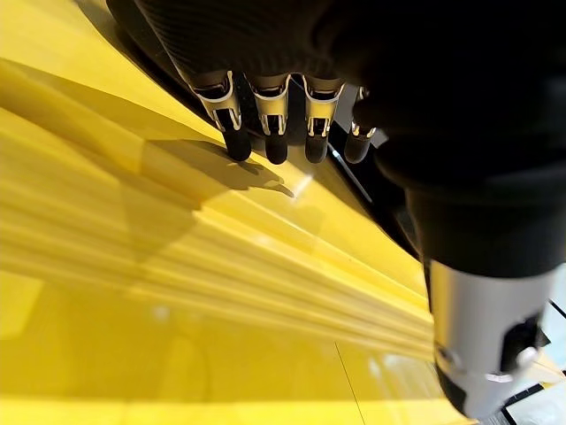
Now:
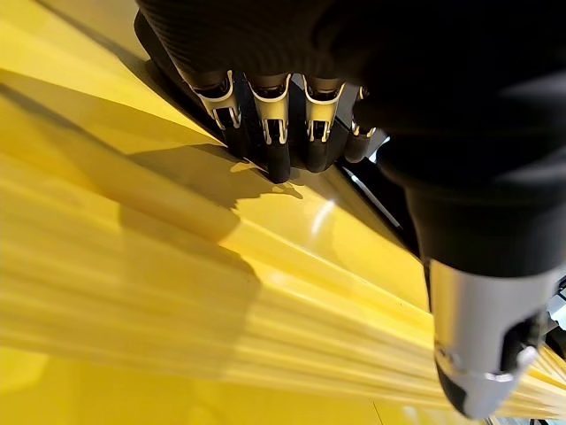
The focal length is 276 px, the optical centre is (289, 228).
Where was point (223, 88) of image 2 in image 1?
on the gripper
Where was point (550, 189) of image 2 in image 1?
on the gripper
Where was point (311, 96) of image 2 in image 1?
on the gripper
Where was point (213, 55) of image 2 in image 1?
on the gripper
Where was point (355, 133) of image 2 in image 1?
on the gripper
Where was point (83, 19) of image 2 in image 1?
out of view
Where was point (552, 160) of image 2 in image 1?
on the gripper
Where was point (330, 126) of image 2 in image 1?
on the gripper
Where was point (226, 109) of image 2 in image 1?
on the gripper
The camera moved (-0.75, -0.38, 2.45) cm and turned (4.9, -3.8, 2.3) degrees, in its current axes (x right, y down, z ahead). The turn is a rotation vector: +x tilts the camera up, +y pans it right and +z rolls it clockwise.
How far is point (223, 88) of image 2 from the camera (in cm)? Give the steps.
Match in image 1: it moves with the camera, so can't triangulate
Depth ≈ 11.9 cm
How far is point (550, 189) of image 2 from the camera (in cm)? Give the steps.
Match in image 1: it moves with the camera, so can't triangulate
Depth ≈ 4.7 cm
